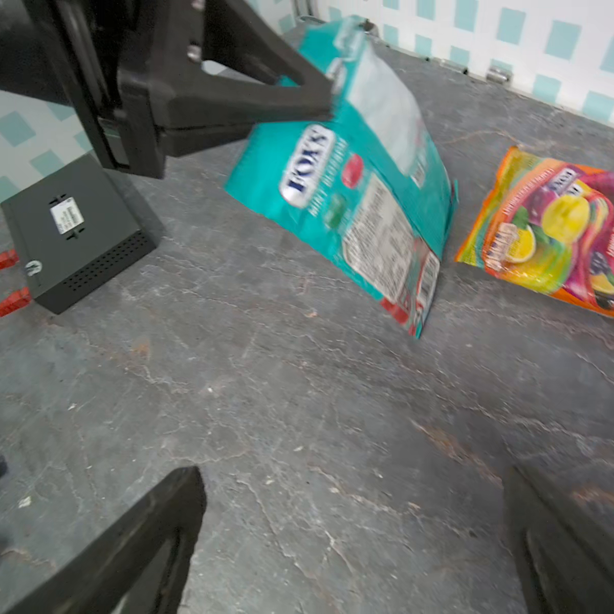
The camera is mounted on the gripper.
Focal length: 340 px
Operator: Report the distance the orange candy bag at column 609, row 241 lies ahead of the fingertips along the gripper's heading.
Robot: 18.4 centimetres
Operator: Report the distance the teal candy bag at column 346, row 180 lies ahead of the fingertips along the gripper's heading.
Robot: 12.6 centimetres
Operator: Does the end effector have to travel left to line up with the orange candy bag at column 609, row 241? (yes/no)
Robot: No
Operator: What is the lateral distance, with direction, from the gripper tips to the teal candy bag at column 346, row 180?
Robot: 0.4 centimetres left
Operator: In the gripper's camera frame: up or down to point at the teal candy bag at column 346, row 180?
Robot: Up
